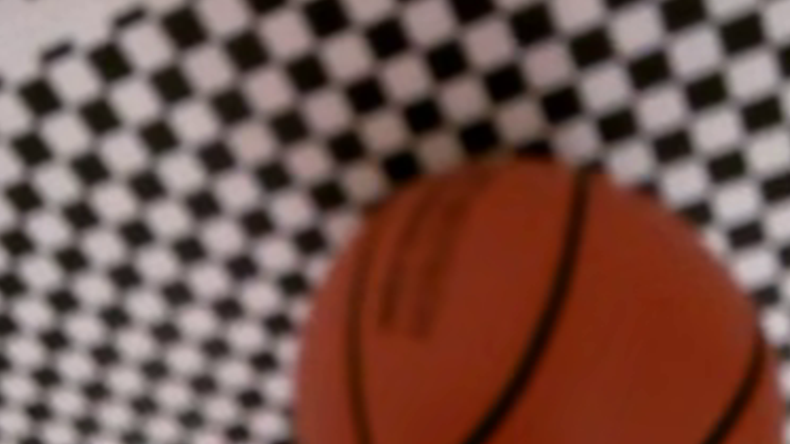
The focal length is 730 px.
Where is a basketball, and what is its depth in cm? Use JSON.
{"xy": [540, 411], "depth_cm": 6.6}
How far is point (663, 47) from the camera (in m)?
0.102
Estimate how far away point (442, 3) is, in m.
0.100
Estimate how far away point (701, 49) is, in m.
0.102
